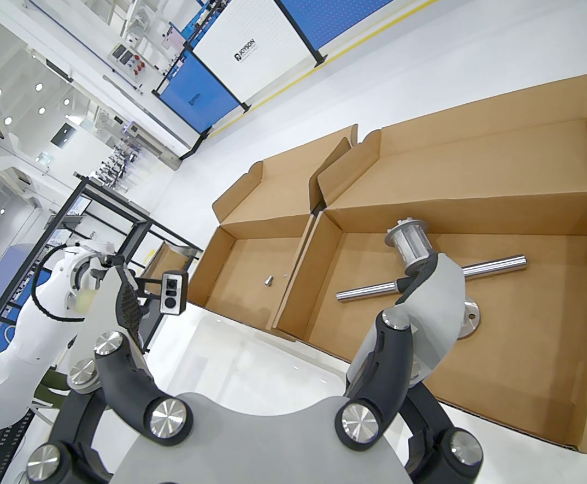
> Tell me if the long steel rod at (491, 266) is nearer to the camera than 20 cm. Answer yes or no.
No
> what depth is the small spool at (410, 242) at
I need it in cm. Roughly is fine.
34
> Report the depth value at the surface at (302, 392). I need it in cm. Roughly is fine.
38
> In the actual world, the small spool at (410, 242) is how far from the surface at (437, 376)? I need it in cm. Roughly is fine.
16
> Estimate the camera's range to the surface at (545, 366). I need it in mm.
238
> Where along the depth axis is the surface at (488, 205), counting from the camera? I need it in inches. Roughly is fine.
12
